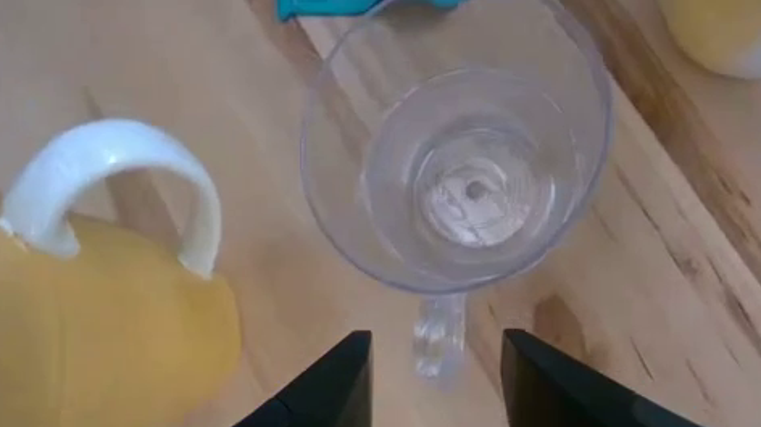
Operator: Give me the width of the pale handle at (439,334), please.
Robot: about 1.8cm
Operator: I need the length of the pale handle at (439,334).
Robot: about 3.0cm
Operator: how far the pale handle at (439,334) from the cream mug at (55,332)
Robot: about 12.4cm
